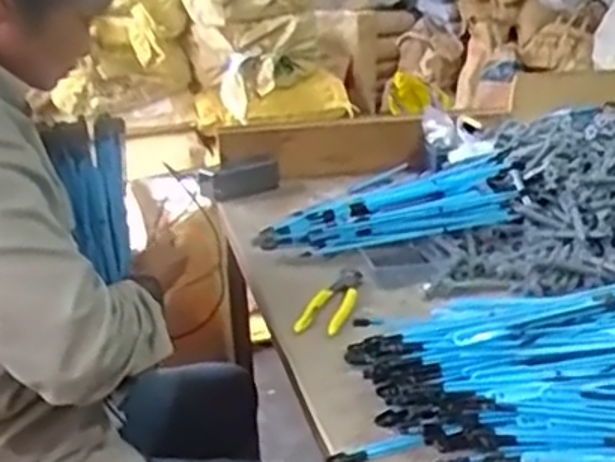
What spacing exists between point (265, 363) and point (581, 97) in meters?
1.289

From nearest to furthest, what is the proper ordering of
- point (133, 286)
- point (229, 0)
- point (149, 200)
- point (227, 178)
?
point (133, 286), point (227, 178), point (149, 200), point (229, 0)

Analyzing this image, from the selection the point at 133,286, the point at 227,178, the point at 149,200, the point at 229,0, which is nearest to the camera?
the point at 133,286

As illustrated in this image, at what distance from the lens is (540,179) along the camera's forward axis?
45.20 inches

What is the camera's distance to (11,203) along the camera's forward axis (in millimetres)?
855

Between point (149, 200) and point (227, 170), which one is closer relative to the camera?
point (227, 170)

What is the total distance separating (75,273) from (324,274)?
314 millimetres

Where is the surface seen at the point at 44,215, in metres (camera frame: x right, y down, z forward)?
(-0.258, -0.015, 0.872)

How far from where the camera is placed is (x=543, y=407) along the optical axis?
66.8 cm

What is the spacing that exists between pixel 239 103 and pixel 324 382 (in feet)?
5.083

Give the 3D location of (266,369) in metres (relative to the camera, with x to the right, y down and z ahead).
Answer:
(-0.114, 0.391, 2.462)

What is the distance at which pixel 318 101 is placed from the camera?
244.9 cm

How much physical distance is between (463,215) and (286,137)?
422 mm

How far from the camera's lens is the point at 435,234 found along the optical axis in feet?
3.668

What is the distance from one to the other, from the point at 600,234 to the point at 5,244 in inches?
26.79

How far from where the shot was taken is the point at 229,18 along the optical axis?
2.225m

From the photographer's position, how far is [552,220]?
108.9cm

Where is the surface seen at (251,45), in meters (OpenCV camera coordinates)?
(-0.144, -0.481, 2.279)

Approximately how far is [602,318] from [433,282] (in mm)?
308

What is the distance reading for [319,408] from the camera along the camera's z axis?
0.780 m

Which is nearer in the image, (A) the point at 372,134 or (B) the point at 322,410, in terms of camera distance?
(B) the point at 322,410

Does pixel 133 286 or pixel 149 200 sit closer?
pixel 133 286

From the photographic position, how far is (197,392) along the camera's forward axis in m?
1.242
